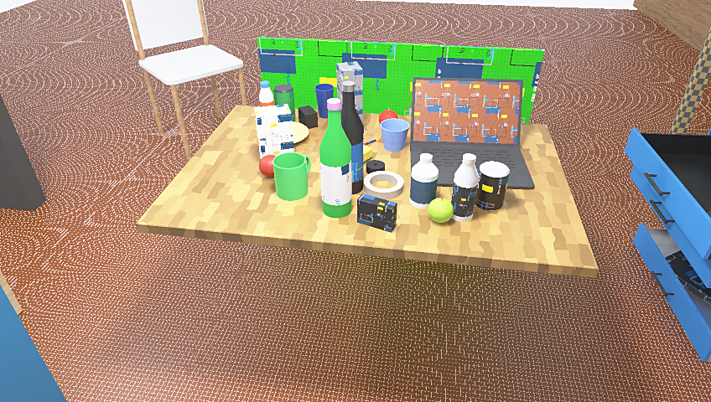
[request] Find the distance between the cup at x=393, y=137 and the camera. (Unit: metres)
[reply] approximately 1.5 metres
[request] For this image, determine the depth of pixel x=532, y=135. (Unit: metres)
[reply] approximately 1.6 metres
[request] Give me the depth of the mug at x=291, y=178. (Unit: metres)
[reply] approximately 1.3 metres
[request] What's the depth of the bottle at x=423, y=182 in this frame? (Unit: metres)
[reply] approximately 1.2 metres
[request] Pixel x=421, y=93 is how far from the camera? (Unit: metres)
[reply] approximately 1.5 metres
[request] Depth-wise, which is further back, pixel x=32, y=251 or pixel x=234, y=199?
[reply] pixel x=32, y=251
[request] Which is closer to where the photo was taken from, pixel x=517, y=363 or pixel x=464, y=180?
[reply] pixel x=464, y=180
